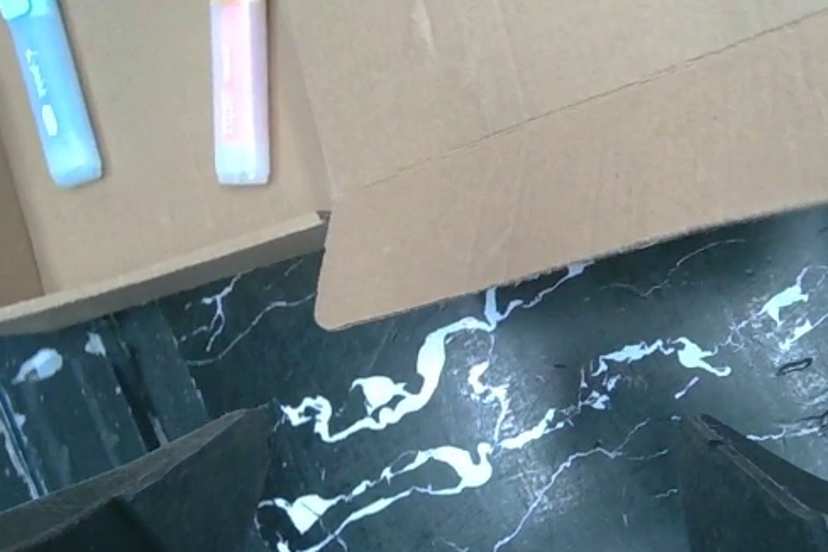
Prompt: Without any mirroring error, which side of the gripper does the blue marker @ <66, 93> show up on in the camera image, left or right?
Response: left

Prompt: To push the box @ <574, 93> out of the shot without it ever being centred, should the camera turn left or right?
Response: left

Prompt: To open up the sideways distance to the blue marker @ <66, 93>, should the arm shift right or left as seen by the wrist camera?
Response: right

